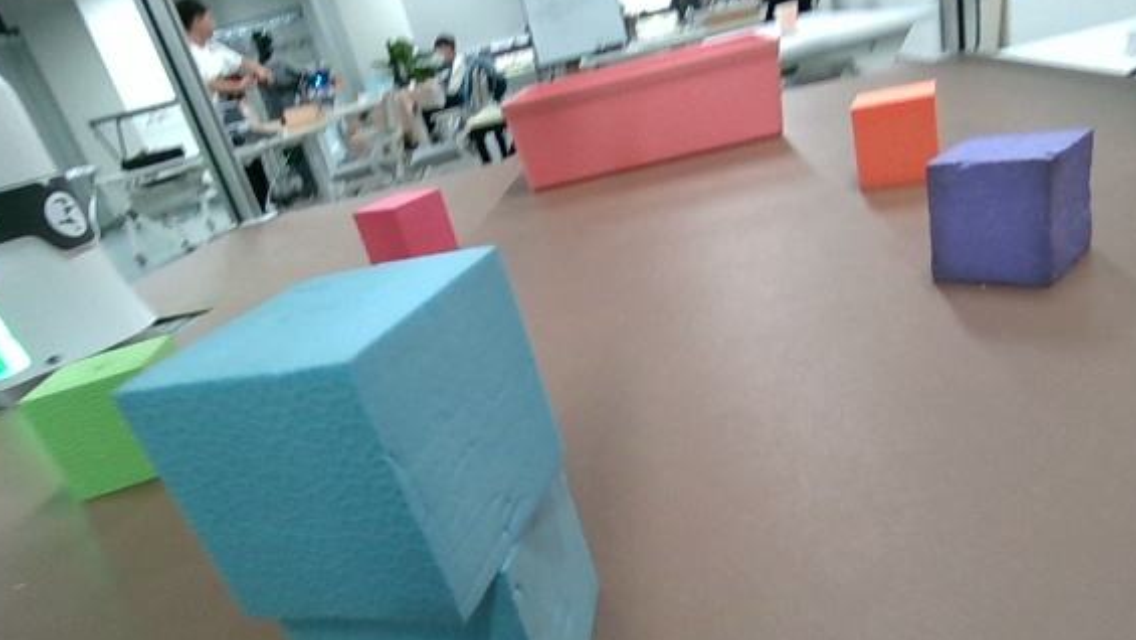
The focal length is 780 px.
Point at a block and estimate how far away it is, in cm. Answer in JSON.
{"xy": [354, 441], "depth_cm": 13.8}
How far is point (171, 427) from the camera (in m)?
0.145
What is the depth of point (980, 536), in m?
0.228
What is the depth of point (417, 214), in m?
0.687
